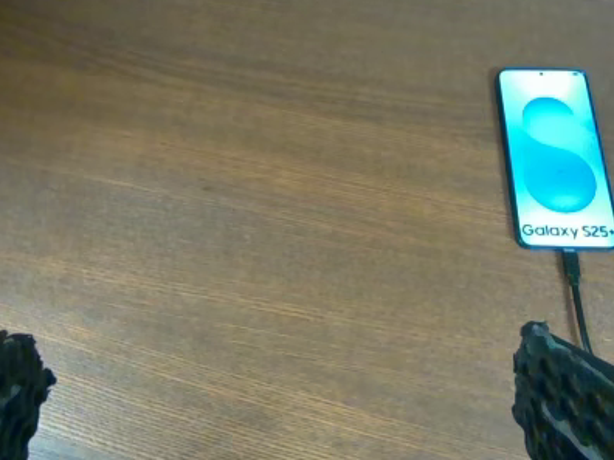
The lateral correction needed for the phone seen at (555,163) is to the right.
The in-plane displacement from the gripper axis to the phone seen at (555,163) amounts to 217 mm to the right and 90 mm down.
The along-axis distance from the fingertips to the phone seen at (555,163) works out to 296 mm.
